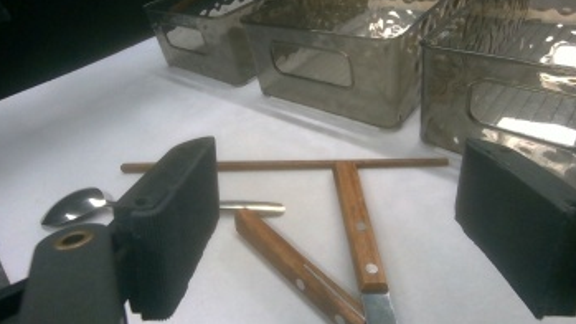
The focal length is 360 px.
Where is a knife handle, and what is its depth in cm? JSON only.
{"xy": [342, 309], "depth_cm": 16.0}
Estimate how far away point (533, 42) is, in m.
0.359
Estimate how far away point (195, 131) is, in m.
0.327
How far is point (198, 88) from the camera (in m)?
0.400
